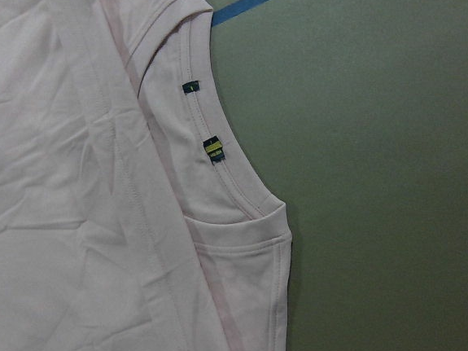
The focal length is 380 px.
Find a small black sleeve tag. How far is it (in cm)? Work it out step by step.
Position in the image: (212, 146)
Opposite edges: (209, 139), (220, 159)
Apparent size = √((220 - 209)² + (159 - 139)²) = 23 px
Physical size ≈ 1.7 cm
Distance from the camera = focal length × physical size / apparent size = 380 × 1.7 / 23 = 28.1 cm
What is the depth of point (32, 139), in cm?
31.2
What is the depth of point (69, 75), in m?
0.306
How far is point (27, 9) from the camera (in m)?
0.321
